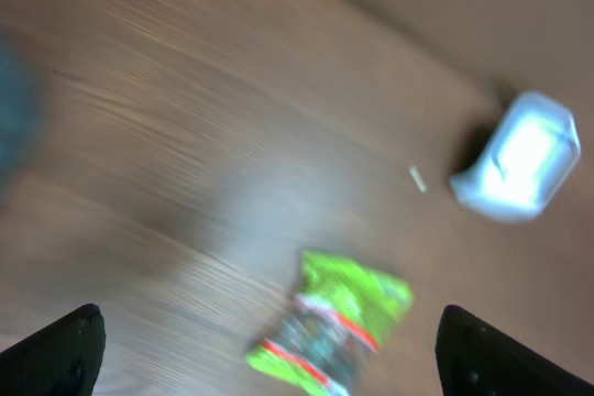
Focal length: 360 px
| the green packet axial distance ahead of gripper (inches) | 10 |
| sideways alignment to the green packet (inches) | 4 right |
